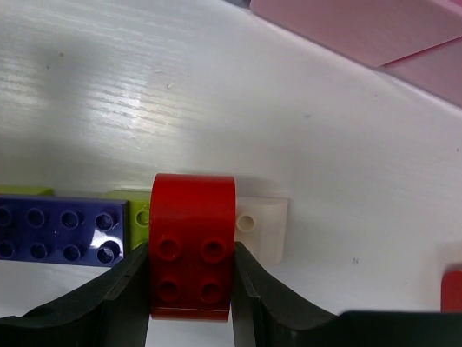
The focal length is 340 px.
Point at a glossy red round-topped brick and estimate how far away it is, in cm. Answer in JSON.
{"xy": [190, 253], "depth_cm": 12.7}
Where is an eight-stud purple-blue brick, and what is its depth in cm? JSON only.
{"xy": [59, 228], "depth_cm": 15.4}
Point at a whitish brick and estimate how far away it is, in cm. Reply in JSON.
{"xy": [262, 228], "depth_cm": 18.1}
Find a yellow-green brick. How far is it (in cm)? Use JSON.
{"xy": [138, 212], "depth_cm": 15.5}
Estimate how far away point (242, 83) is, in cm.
17.4
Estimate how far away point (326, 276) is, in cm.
19.5
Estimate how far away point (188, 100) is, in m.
0.176
